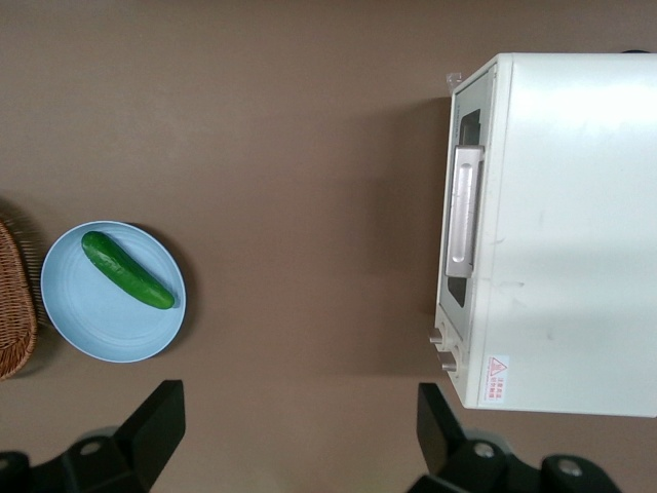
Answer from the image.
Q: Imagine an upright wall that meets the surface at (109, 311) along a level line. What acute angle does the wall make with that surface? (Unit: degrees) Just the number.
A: 90
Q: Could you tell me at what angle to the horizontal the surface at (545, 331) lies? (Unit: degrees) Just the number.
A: 1
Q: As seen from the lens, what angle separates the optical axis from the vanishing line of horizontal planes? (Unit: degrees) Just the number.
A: 79
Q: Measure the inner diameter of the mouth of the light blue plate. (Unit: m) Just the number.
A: 0.211
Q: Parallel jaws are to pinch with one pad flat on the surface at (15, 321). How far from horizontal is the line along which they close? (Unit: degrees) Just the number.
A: 86
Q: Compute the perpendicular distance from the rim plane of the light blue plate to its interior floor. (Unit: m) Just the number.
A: 0.014
